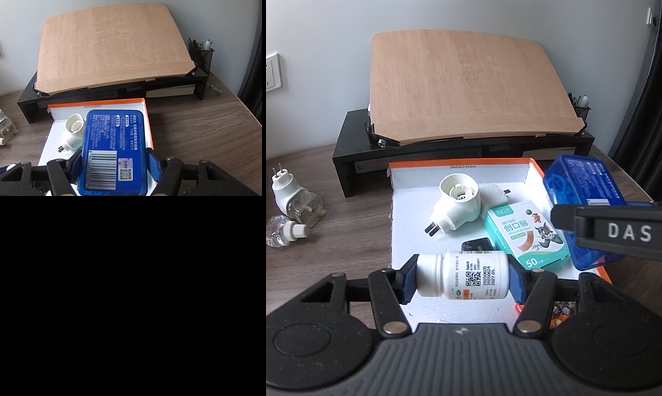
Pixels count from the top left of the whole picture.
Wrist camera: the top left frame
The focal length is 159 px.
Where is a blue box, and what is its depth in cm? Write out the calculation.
Pixel: (113, 146)
Opposite edges: (82, 153), (146, 152)
Apparent size = √((146 - 82)² + (153 - 152)²) = 64 px
Real size ≈ 5.3 cm
Depth = focal length · real size / apparent size = 159 · 5.3 / 64 = 13.2 cm
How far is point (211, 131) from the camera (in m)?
0.312
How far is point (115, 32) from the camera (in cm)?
38.0
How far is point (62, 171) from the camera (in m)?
0.080
